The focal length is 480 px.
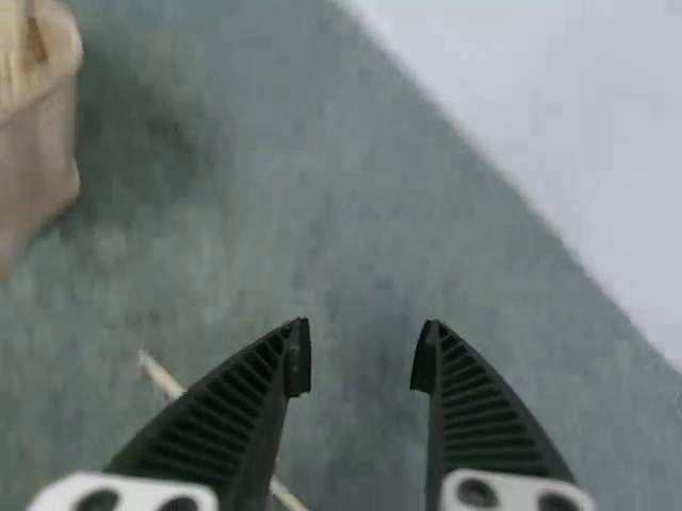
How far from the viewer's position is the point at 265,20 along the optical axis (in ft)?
1.406

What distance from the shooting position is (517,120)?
482 millimetres

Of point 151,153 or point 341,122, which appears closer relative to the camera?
point 151,153

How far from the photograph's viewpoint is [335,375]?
14.51 inches

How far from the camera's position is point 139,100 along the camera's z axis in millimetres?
356

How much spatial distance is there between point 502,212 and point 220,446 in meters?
0.465

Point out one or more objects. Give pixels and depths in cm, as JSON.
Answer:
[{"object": "loose chopstick", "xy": [160, 376], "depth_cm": 30.0}, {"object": "pale floor", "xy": [555, 117], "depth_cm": 45.9}]

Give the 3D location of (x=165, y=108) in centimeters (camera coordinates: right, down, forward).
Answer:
(-13.9, -11.2, 36.5)

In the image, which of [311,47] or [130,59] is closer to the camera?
[130,59]

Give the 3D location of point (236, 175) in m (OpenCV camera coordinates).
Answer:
(-0.089, -0.064, 0.377)

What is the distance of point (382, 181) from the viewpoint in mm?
446

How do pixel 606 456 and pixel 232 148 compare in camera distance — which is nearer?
pixel 232 148

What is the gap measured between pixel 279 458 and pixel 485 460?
0.273 m

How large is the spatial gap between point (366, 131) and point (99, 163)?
9.04 inches

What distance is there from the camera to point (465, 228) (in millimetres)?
478

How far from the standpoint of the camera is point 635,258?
50.6 cm

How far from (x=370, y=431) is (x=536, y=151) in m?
0.322

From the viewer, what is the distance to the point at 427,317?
0.424 m
